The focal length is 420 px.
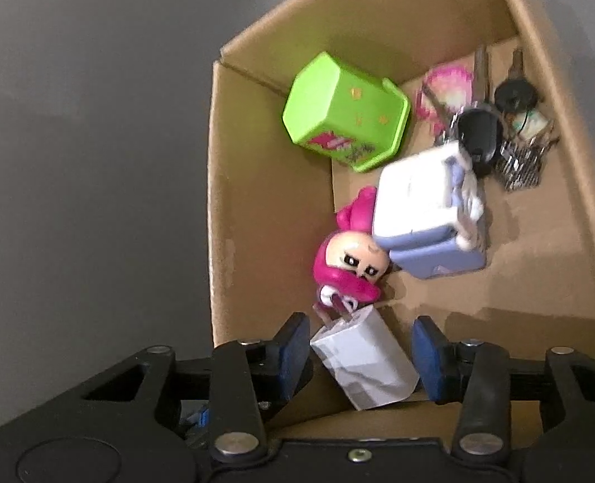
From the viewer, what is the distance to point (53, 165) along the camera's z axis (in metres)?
0.21

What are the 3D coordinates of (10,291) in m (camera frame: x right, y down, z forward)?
(-0.159, 0.028, 0.187)

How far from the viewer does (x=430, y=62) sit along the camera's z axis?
0.20 meters

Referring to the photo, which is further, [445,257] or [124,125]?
[124,125]

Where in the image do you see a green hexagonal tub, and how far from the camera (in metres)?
[345,114], 0.193 metres

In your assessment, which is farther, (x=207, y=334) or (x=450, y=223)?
(x=207, y=334)

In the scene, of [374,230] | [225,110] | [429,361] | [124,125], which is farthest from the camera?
[124,125]

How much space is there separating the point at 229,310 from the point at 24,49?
0.701 ft

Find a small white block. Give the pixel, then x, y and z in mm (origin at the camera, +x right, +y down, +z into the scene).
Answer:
(364,366), at (30, 59, 186)

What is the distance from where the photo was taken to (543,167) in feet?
0.52

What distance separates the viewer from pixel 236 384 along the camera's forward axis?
0.08 metres

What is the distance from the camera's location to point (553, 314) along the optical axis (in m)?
0.15

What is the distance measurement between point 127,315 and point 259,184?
10.7cm

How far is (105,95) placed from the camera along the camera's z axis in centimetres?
23.3

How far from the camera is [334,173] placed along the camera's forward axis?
0.24 metres

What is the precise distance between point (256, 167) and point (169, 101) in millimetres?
97

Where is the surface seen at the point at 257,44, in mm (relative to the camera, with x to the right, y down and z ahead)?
(-24, -103, 200)

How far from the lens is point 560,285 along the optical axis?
0.492 ft

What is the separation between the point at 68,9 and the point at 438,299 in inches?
11.73

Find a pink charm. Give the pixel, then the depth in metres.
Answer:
(446, 93), 0.198 metres
